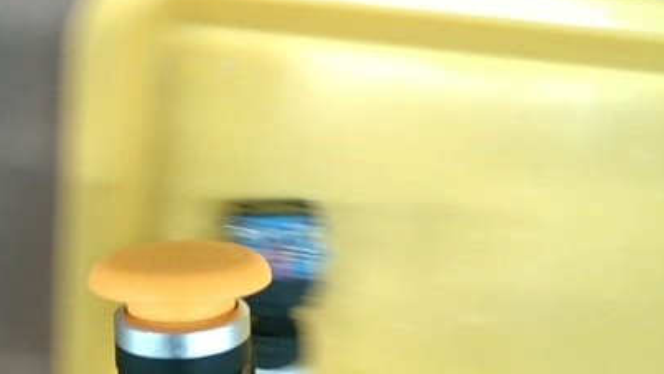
### wondering how long the yellow button is
(Unit: mm) Answer in a sentence.
The actual length of the yellow button is close to 38 mm.

### which one is more distant the yellow button or the yellow tray
Answer in a sentence.
Of the yellow button and the yellow tray, the camera is farther from the yellow tray.

